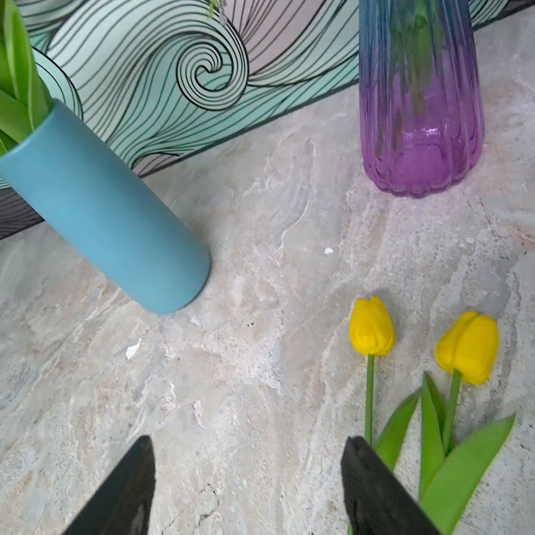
### If each half of the frame held a separate inventory, which half's inventory, right or left, would contain the purple vase located at (424, 130)?
Right

### Which side of the purple vase located at (424, 130) needs a block so the blue vase located at (63, 170) can't slide sideways into it, left or right, from the camera's view?
Left

### In a left-to-right scan of the image, is the blue vase located at (63, 170) met before or after the midpoint?
Before

